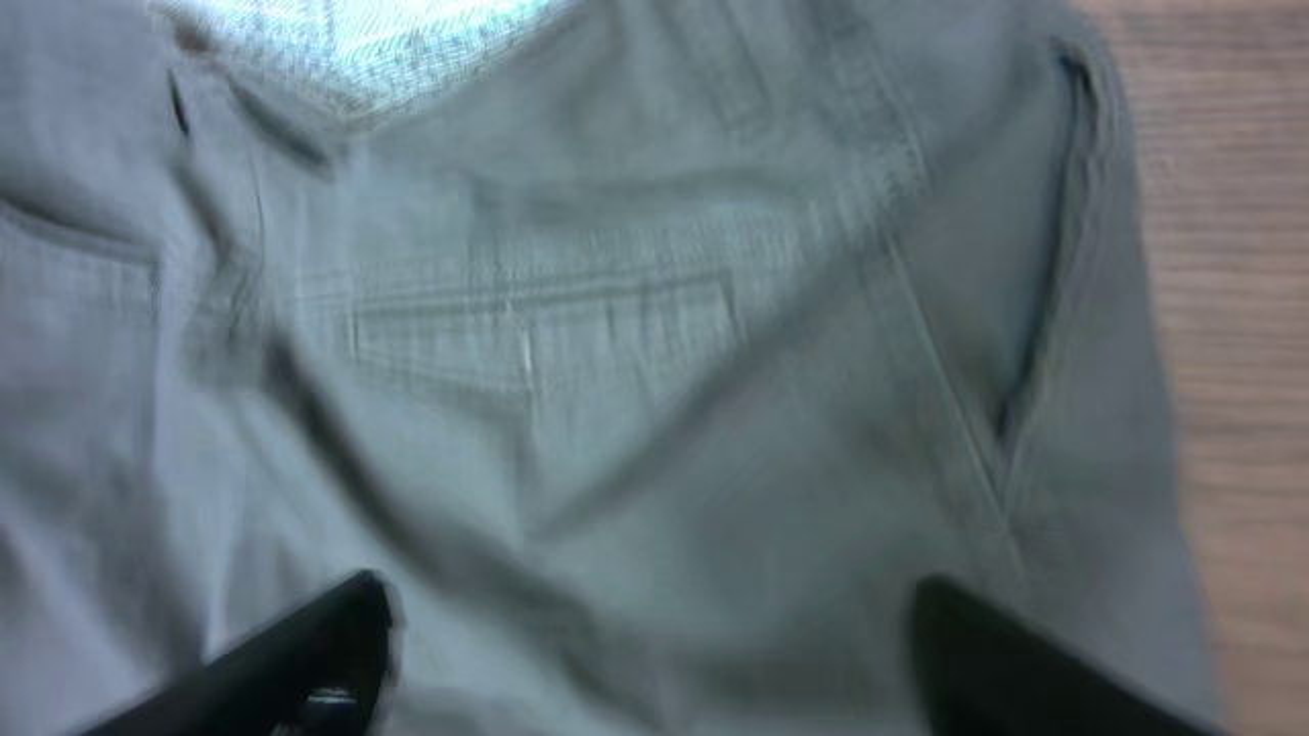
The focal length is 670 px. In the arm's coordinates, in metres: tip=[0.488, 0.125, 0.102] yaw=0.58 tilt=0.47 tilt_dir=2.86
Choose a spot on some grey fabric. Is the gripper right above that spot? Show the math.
Grey fabric: pixel (647, 350)
Going straight down, the gripper lands at: (764, 455)
Gap right in the image ≈ -0.037 m
Gap up in the image ≈ 0.030 m
Image right, in the arm's axes = (cos(yaw), sin(yaw)) = (cos(0.58), sin(0.58)) = (0.836, 0.548)
Image up, in the arm's axes = (-sin(yaw), cos(yaw)) = (-0.548, 0.836)
Move = gap right × image right + gap up × image up = -0.037 × (0.836, 0.548) + 0.030 × (-0.548, 0.836) = (-0.047, 0.005) m
Goal = tip + move = (0.488, 0.125) + (-0.047, 0.005) = (0.441, 0.130) m
Length of the move = √((-0.047)² + 0.005²) = 0.047 m
Lined up (within 0.02 m)? 0.047 ≥ 0.02, so no
